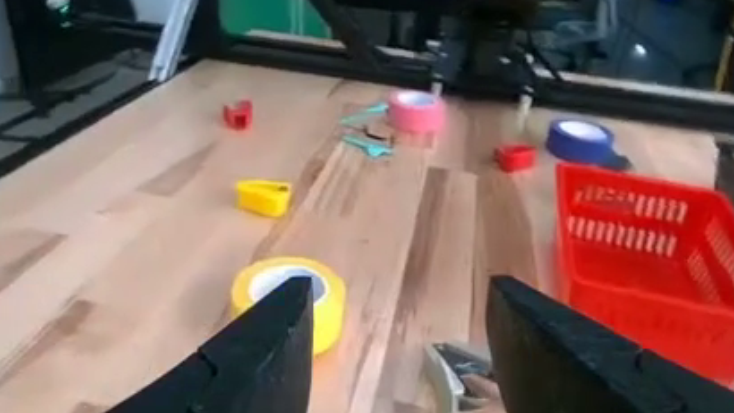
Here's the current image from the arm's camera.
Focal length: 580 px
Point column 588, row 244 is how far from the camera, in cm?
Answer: It's about 43.0 cm away.
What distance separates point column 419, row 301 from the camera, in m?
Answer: It's 0.355 m away.
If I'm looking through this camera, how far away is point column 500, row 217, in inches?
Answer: I'd estimate 17.8 in.
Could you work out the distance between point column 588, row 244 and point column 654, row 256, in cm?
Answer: Approximately 4.6 cm.
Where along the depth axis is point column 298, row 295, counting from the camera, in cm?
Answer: About 9.5 cm from the camera.
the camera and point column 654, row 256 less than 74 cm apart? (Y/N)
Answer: Y
